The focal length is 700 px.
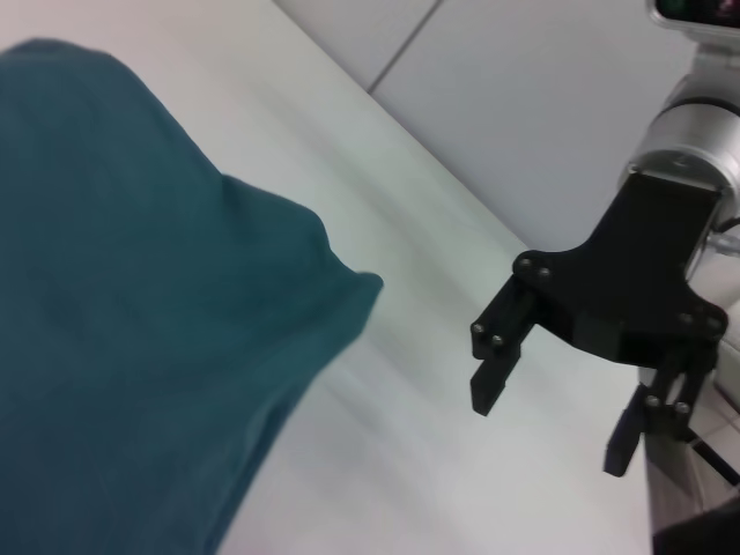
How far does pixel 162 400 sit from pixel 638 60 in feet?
1.885

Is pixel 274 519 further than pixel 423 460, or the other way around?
pixel 423 460

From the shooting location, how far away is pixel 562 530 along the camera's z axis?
41.7cm

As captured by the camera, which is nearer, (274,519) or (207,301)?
(274,519)

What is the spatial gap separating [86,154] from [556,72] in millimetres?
494

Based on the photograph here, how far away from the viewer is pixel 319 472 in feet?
1.050

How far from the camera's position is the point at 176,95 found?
18.77 inches

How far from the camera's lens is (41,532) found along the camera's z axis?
223 mm

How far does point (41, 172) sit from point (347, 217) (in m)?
0.232

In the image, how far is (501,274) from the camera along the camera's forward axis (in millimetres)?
647

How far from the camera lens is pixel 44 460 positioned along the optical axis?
0.240m

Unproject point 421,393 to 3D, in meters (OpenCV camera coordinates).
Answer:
(0.035, 0.067, 0.420)

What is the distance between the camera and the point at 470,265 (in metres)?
0.612

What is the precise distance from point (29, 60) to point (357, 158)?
0.287 metres

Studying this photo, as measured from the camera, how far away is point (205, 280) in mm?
358

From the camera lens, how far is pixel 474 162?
762mm

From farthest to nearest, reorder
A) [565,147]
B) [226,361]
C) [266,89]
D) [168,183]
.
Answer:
[565,147]
[266,89]
[168,183]
[226,361]

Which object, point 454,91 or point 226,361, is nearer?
point 226,361

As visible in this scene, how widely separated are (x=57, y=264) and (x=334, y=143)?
13.23 inches

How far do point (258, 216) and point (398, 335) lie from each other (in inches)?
4.65

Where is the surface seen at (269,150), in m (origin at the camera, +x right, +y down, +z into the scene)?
(-0.067, -0.095, 0.511)

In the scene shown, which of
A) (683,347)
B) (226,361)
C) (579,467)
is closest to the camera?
(683,347)

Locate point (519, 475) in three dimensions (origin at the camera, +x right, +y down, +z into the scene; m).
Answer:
(0.095, 0.117, 0.428)
